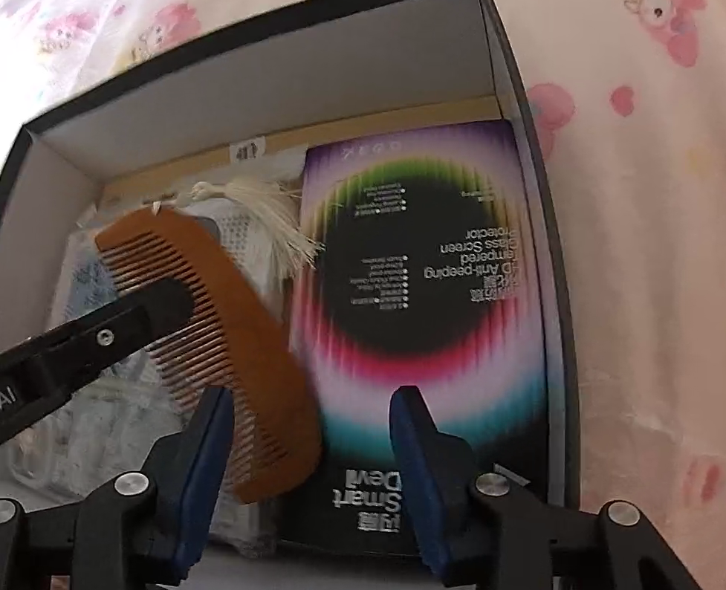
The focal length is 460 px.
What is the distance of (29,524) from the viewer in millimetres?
60

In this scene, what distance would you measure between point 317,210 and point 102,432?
0.160m

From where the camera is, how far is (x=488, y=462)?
15.6cm

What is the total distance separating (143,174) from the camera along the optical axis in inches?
11.43

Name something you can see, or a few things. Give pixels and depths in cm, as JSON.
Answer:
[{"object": "white tassel", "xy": [269, 210], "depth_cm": 22.0}, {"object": "colourful screen-protector pack", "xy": [429, 290], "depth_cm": 18.3}, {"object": "pink cartoon-print bedsheet", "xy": [689, 142], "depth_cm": 17.9}, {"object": "comb", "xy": [235, 342], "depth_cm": 15.4}, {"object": "box", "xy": [279, 62], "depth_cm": 20.8}]

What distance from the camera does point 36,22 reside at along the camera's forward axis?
0.431 metres

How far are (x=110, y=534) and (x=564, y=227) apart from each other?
0.675ft

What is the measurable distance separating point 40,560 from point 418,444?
8.0 centimetres

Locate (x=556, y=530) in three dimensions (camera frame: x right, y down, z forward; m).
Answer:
(0.037, 0.044, 0.072)

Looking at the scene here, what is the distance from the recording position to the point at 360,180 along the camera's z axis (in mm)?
210

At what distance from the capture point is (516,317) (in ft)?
0.555

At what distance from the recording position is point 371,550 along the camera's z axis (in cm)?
15.5

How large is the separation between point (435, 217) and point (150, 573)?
0.167 metres

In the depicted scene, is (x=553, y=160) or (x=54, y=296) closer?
(x=553, y=160)

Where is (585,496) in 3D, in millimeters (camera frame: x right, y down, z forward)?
(95, 84, 163)

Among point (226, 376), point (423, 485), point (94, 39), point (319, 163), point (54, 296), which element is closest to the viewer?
point (423, 485)

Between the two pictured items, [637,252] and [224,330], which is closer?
[224,330]

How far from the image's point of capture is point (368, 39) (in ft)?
0.639
